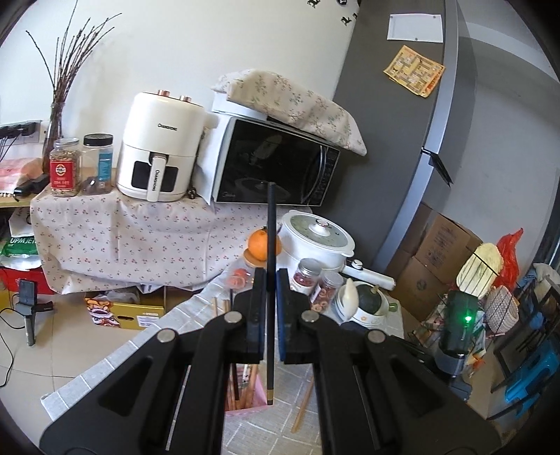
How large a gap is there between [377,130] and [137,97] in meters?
0.91

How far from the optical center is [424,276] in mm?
990

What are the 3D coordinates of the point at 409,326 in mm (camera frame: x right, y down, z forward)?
(782, 596, 918)

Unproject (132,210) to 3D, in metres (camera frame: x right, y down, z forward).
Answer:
(-0.375, -0.029, 0.500)

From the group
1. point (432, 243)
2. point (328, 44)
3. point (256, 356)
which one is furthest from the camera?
point (432, 243)

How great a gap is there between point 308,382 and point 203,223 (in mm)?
521

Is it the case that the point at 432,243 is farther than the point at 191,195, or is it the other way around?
the point at 432,243

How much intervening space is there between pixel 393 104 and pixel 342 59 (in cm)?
44.0

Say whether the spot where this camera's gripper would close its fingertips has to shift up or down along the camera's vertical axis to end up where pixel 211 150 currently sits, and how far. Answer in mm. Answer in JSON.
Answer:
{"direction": "up", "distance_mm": 236}

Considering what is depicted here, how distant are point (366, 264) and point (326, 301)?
0.42 meters

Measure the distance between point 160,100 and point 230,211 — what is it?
0.40 metres

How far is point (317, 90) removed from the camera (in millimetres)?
928

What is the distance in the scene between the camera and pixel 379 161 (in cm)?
80.2

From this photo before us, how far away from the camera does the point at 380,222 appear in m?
0.81

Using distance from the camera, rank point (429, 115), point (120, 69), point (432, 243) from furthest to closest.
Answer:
point (432, 243) → point (429, 115) → point (120, 69)

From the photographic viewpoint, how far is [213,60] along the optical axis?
2.071 ft

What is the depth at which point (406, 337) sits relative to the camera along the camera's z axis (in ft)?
1.96

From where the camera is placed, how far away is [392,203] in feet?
2.52

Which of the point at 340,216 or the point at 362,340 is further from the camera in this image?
the point at 340,216

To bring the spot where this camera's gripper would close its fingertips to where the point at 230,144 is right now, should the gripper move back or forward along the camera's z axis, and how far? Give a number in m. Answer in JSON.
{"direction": "forward", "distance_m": 0.398}

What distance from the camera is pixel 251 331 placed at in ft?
0.23

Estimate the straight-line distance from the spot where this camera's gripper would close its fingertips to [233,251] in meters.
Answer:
0.63

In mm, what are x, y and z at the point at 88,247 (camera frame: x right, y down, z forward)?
(-520, 76, 446)

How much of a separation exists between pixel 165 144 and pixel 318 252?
0.48 meters

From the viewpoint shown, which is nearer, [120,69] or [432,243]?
[120,69]

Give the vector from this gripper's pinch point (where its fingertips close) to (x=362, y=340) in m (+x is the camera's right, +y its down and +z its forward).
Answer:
(0.035, 0.010, -0.065)

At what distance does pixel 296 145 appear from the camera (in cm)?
64.7
